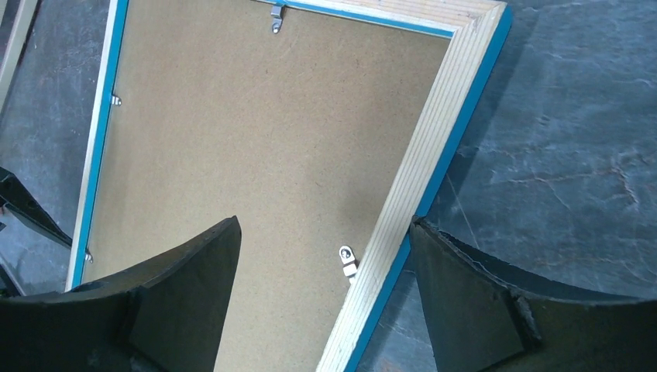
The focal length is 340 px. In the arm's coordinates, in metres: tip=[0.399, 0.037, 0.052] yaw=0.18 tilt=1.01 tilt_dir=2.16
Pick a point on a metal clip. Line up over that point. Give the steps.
Metal clip: at (349, 263)
Where the gripper would land: (362, 218)
Error right in the image ≈ -0.009 m
Error up in the image ≈ -0.026 m
Image right, in the arm's axes = (cos(yaw), sin(yaw)) = (cos(0.18), sin(0.18)) = (0.984, 0.179)
Image up, in the arm's axes = (-sin(yaw), cos(yaw)) = (-0.179, 0.984)
Move = error right × image right + error up × image up = -0.009 × (0.984, 0.179) + (-0.026) × (-0.179, 0.984) = (-0.004, -0.027) m
New position = tip + move = (0.399, 0.037) + (-0.004, -0.027) = (0.395, 0.010) m
Length of the move = √((-0.004)² + (-0.027)²) = 0.027 m
Lined up before the move (within 0.02 m)? 0.027 ≥ 0.02, so no
